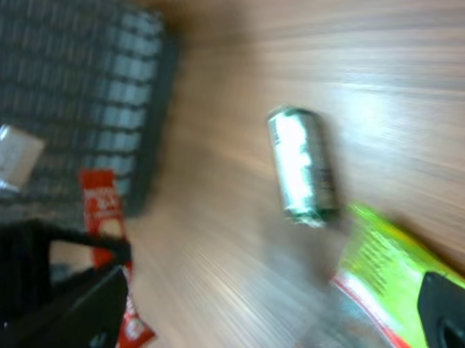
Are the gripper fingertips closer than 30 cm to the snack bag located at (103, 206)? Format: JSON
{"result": true}
